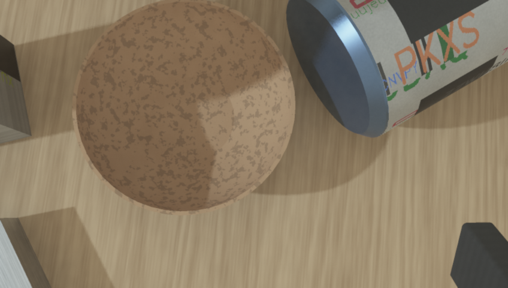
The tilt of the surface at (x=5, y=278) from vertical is 90 deg.
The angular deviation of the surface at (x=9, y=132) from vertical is 0 deg.
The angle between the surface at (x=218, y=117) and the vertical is 90 deg.
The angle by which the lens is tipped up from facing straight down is 9 deg.
